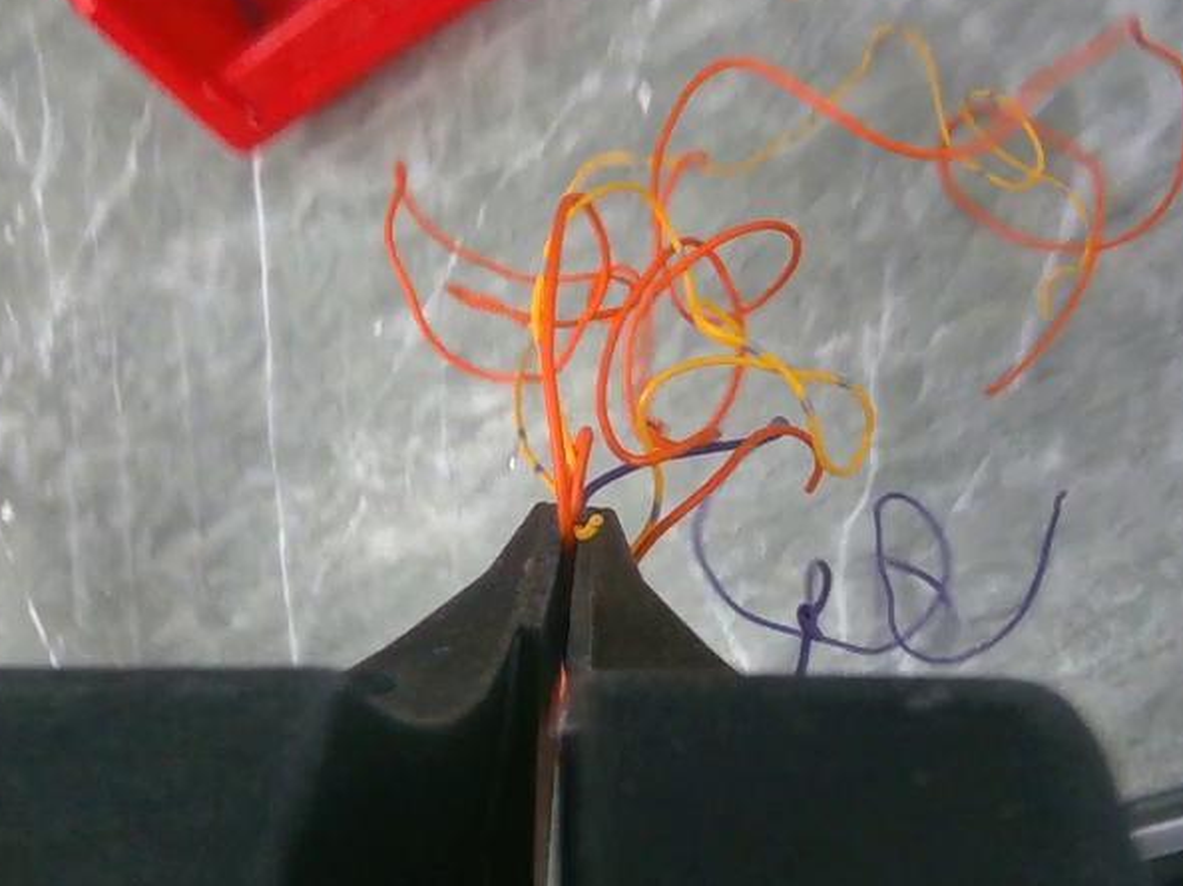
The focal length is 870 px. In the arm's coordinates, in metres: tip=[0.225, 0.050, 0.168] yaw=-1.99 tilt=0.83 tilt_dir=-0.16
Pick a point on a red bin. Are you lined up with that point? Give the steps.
Red bin: pixel (214, 6)
Spot straight below the gripper: (716, 433)
Gap right in the picture ≈ -0.179 m
Gap up in the picture ≈ 0.153 m
Picture right, in the arm's axes = (cos(yaw), sin(yaw)) = (cos(-1.99), sin(-1.99)) = (-0.407, -0.913)
Picture up, in the arm's axes = (-sin(yaw), cos(yaw)) = (0.913, -0.407)
Move = gap right × picture right + gap up × picture up = -0.179 × (-0.407, -0.913) + 0.153 × (0.913, -0.407) = (0.213, 0.101) m
New position = tip + move = (0.225, 0.050) + (0.213, 0.101) = (0.438, 0.151) m
Distance to move = √(0.213² + 0.101²) = 0.236 m
Lined up (within 0.02 m)? 0.236 ≥ 0.02, so no
